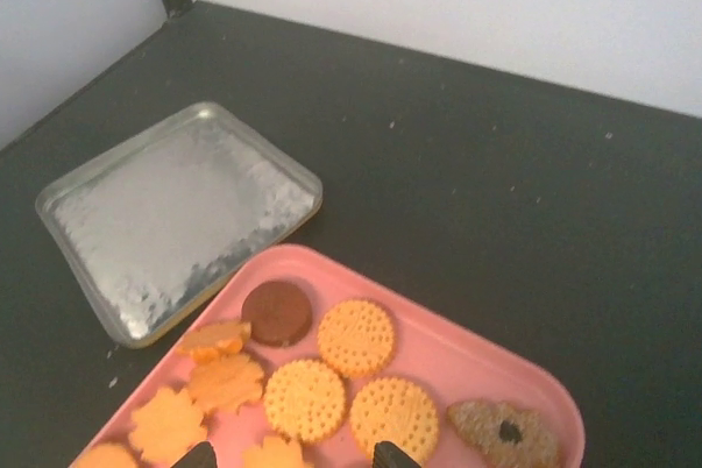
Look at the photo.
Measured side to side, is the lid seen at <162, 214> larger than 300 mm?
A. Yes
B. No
B. No
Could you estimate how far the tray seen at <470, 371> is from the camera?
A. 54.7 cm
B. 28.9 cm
B. 28.9 cm
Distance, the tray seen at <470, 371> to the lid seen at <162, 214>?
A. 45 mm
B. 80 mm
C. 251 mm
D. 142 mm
C. 251 mm
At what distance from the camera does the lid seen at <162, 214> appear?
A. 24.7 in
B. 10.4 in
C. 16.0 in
C. 16.0 in
